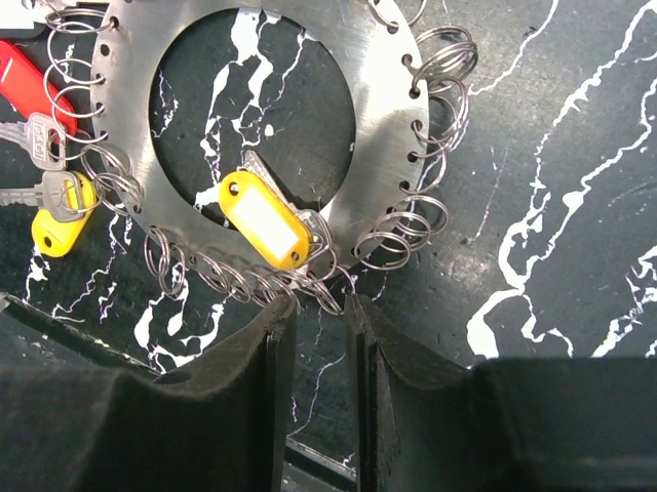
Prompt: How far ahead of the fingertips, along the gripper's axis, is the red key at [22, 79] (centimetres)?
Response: around 8.5 cm

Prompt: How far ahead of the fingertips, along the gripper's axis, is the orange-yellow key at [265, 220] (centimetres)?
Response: around 3.5 cm

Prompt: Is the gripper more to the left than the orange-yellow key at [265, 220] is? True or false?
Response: false

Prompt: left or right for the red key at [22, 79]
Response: left

